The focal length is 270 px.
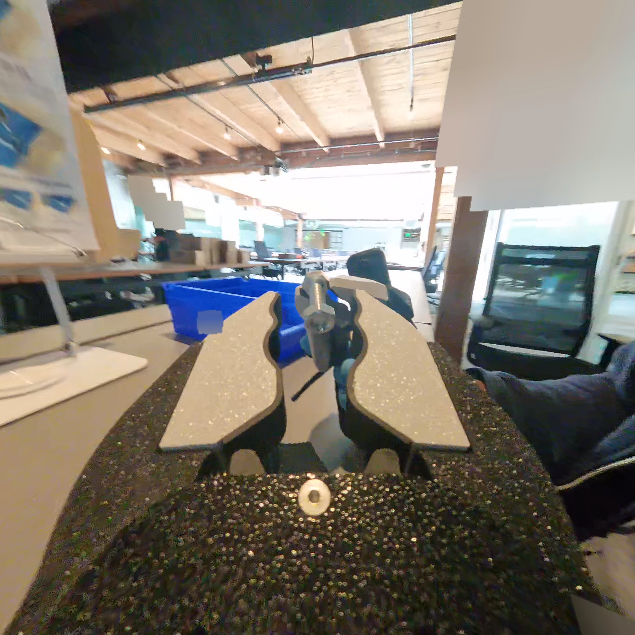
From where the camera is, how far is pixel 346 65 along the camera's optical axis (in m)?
3.619

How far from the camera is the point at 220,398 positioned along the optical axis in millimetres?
72

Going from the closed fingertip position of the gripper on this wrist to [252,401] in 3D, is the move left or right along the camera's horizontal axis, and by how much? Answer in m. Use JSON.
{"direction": "left", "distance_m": 0.017}

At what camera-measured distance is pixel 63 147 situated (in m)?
0.375

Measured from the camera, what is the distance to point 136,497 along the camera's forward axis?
0.052 meters

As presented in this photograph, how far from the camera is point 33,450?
22.9 centimetres

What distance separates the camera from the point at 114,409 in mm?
291

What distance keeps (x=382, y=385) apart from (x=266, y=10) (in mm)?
2854

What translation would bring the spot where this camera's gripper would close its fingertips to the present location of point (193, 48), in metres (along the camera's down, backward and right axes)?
(-2.139, -1.986, -0.987)

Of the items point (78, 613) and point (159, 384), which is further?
point (159, 384)

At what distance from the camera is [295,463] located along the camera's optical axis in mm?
227

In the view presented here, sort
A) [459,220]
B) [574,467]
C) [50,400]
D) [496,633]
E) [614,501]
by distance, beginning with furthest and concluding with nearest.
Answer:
1. [459,220]
2. [50,400]
3. [574,467]
4. [614,501]
5. [496,633]

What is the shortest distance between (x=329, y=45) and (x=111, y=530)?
15.184 feet

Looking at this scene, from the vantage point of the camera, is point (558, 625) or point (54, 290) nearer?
point (558, 625)

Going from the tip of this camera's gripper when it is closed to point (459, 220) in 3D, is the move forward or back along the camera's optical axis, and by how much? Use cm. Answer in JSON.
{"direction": "forward", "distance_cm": 144.8}

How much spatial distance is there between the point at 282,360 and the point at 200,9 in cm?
302.5

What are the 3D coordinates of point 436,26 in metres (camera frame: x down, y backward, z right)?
(-3.299, -3.022, 1.352)

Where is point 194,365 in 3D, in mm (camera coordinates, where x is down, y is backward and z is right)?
(15, -82, -38)

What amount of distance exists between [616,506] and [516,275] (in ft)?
5.025

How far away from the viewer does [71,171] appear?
1.269 feet

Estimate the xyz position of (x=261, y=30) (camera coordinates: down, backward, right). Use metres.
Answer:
(-2.069, -1.924, -0.407)

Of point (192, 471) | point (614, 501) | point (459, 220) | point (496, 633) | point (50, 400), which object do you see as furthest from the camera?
point (459, 220)

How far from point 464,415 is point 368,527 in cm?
3.8

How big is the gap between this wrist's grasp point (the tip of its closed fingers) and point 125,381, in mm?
338

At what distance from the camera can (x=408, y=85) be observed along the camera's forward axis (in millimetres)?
4056

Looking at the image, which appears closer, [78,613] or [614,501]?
[78,613]

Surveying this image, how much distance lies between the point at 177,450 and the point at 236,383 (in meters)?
0.021
